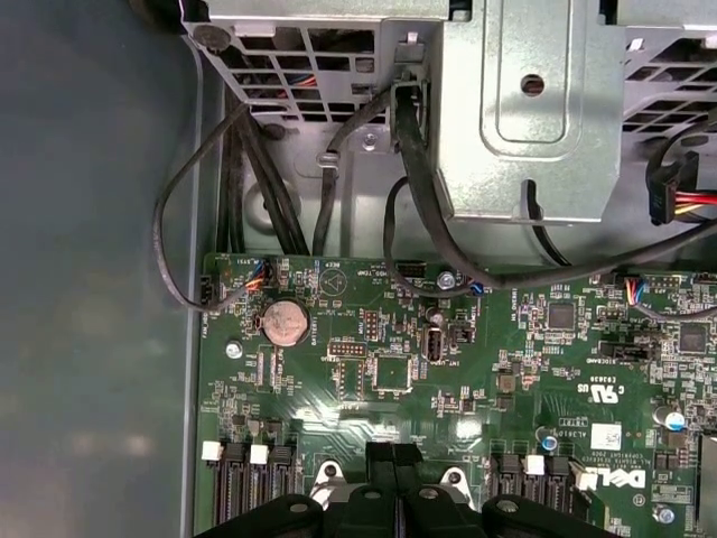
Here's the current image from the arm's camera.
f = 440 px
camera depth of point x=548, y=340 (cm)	20
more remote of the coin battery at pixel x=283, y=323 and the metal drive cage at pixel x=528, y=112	coin battery
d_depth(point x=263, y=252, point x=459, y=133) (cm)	10
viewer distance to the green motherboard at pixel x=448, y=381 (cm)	20
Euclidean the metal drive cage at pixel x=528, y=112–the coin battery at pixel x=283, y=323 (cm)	13
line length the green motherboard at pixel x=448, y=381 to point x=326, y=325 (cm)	6
